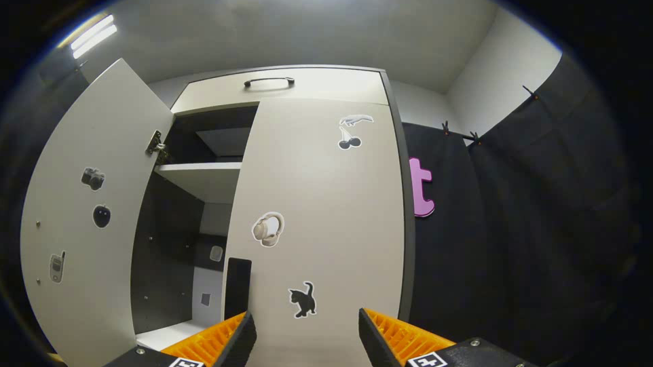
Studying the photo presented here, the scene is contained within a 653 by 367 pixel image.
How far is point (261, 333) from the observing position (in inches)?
8.82

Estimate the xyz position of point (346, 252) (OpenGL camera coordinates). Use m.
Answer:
(0.029, -0.105, -0.282)

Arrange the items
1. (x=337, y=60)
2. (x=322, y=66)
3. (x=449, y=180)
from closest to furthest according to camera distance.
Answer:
(x=322, y=66), (x=449, y=180), (x=337, y=60)

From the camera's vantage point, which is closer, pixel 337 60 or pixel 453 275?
pixel 453 275

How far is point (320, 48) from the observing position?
1.715 metres

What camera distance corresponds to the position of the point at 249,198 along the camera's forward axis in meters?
0.312

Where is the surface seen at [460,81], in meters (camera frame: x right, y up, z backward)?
(1.386, 1.224, -1.675)

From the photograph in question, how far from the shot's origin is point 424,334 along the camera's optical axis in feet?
0.272

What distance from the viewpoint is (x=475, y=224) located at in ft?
2.512

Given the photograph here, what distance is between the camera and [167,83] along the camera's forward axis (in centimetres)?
188.8

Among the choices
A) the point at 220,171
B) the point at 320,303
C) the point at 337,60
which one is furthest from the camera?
the point at 337,60

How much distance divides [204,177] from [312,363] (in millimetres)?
457

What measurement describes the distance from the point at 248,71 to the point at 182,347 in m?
0.641

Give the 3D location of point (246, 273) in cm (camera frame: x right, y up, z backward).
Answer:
(-9.8, -12.5, -23.2)

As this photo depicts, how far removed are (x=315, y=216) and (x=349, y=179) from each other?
8.4cm

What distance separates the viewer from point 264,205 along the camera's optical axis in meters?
0.308

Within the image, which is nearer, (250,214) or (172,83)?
(250,214)

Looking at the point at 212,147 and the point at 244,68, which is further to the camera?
the point at 244,68

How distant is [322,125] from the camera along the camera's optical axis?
382 millimetres

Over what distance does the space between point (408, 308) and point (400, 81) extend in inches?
94.90

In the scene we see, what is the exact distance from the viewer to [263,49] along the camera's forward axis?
5.560 feet

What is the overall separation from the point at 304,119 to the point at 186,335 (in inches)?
25.63

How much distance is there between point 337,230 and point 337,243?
0.77 inches
